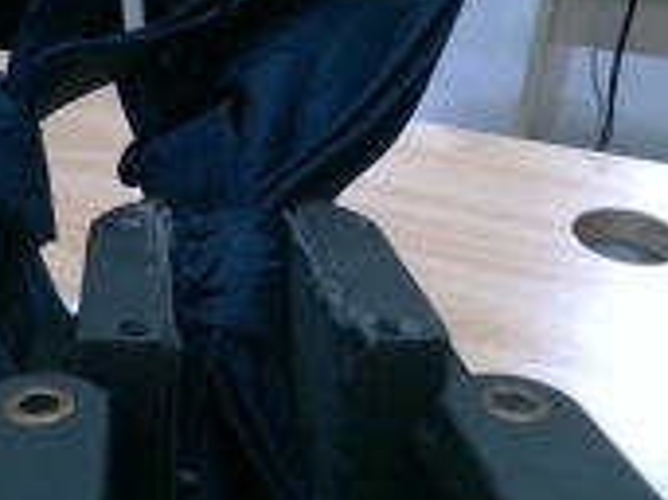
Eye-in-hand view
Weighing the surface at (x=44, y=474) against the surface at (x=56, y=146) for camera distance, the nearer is the surface at (x=44, y=474).
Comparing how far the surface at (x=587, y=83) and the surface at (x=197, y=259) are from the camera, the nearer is the surface at (x=197, y=259).
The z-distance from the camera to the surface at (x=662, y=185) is 49.1 centimeters.
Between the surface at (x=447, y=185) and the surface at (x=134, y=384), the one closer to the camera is the surface at (x=134, y=384).
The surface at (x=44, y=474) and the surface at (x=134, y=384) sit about 1.5 centimeters from each other.
